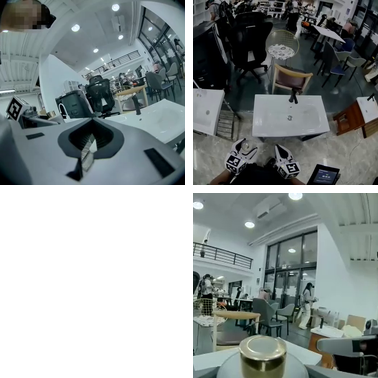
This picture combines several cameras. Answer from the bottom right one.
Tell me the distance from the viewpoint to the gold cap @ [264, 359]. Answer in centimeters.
4.2
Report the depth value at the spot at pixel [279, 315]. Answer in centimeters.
224.8
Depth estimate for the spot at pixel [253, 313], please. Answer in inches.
29.7
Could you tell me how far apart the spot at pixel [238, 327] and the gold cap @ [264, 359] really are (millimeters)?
2710
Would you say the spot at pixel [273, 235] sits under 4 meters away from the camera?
no
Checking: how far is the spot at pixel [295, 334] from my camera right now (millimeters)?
2552
